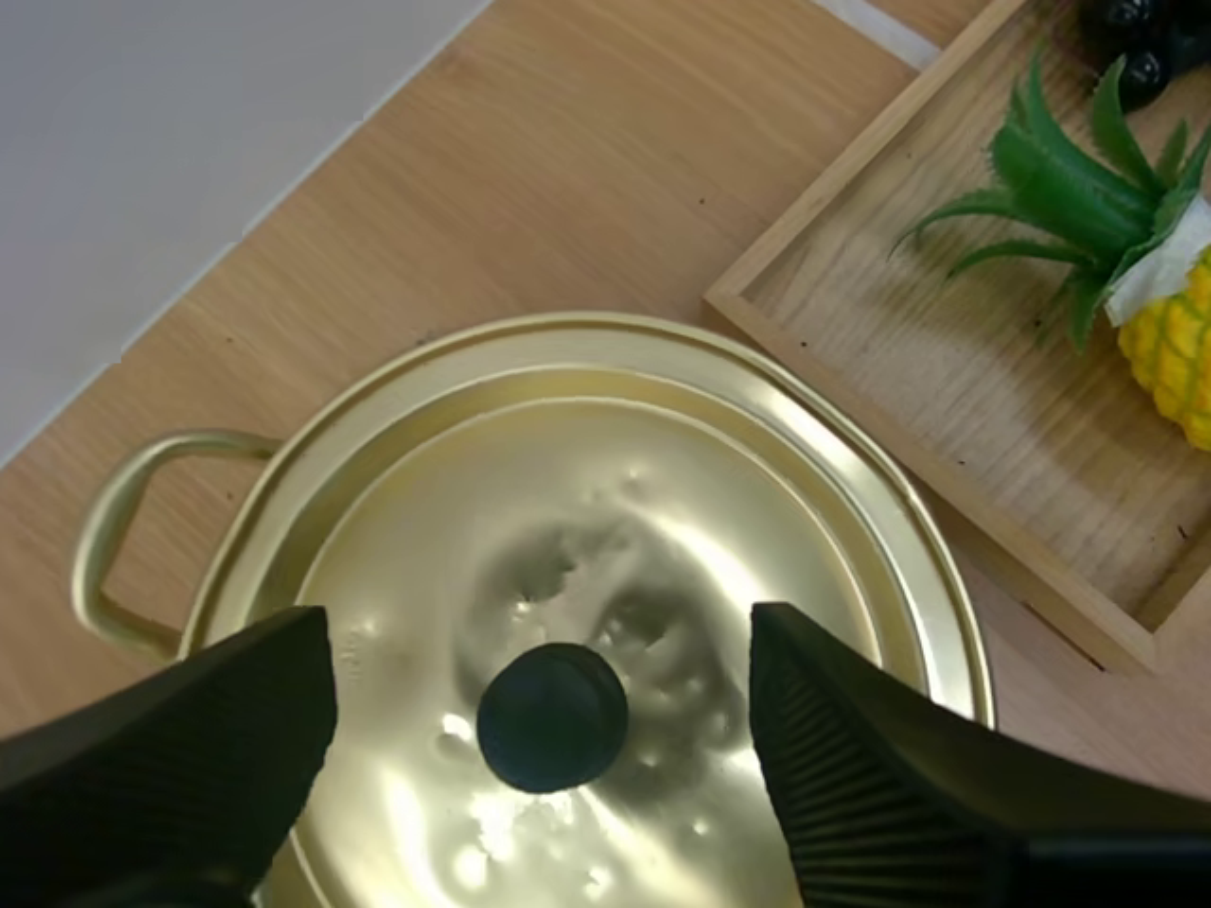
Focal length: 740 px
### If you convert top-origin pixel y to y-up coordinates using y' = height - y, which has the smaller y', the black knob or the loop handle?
the black knob

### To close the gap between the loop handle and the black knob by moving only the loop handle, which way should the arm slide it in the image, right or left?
right

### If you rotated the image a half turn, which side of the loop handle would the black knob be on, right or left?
left

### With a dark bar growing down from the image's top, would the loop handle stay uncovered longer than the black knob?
no

